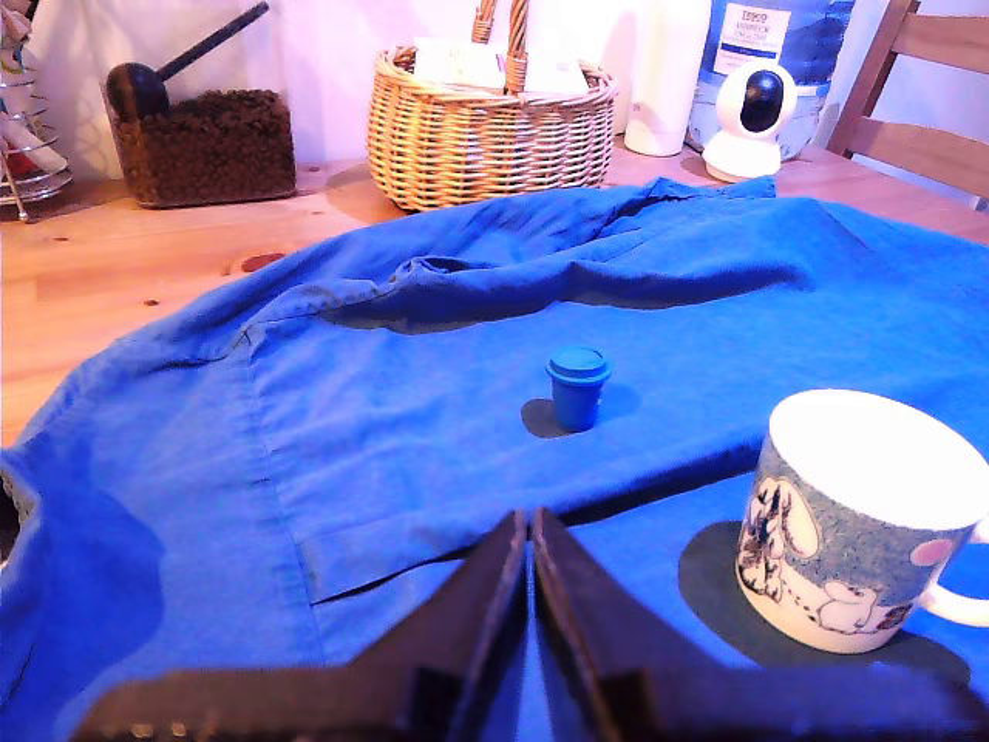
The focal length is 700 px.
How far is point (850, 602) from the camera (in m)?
0.269
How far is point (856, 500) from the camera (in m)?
0.252
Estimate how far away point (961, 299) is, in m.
0.520
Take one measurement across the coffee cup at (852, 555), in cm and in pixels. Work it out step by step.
True size ≈ 10.8 cm
Opposite edges: (826, 650), (897, 402)
Apparent size = √((897 - 826)² + (650 - 402)²) = 258 px
